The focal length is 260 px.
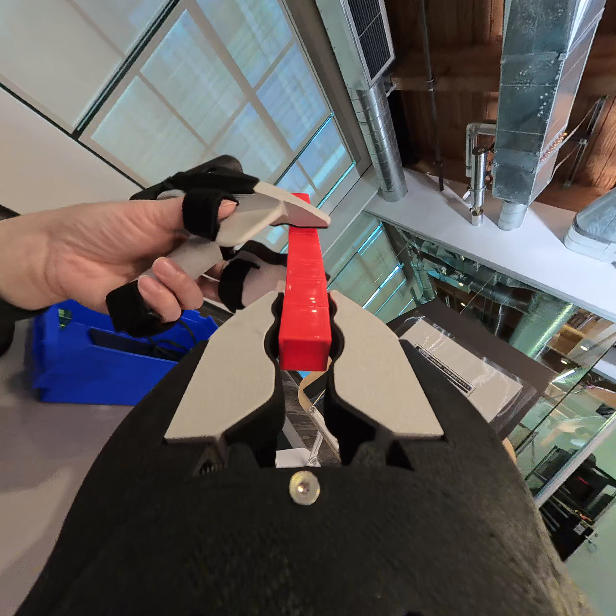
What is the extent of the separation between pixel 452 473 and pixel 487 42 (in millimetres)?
3285

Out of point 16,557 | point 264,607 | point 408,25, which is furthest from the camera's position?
point 408,25

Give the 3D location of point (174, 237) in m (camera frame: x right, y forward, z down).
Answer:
(-0.093, 0.181, -0.049)

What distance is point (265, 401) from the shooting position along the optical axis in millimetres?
71

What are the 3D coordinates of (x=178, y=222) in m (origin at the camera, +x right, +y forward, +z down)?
(-0.086, 0.171, -0.057)

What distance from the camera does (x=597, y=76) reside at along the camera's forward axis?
1.577m

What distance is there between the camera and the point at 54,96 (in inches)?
71.20

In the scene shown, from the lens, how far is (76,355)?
0.295m

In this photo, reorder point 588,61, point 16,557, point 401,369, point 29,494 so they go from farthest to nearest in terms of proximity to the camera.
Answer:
point 588,61, point 29,494, point 16,557, point 401,369

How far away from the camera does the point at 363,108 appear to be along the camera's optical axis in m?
2.466

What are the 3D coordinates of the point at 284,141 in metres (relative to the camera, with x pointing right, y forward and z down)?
(-0.264, 2.930, -1.893)

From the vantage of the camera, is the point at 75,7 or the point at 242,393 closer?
the point at 242,393

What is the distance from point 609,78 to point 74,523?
9.100ft

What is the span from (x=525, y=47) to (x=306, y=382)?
208.2 cm

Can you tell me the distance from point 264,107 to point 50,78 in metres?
1.647

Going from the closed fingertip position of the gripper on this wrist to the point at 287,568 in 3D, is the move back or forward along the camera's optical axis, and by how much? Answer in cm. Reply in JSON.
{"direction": "back", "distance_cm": 10.5}

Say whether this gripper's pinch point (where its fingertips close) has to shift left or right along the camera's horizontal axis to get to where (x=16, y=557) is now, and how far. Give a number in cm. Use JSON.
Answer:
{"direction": "left", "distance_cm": 23.3}

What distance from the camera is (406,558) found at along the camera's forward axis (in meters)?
0.042

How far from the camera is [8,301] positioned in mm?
160

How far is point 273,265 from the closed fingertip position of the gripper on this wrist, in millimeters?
83

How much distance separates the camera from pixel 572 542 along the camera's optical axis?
3.184 metres

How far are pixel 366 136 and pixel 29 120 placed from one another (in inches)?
109.17

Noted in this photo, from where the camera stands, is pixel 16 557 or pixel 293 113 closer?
pixel 16 557

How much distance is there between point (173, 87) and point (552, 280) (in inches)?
143.90

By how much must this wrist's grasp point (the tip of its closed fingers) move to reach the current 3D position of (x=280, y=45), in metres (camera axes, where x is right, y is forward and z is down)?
(-0.256, 2.275, -2.449)

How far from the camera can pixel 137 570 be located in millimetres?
41

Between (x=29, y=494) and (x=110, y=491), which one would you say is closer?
(x=110, y=491)
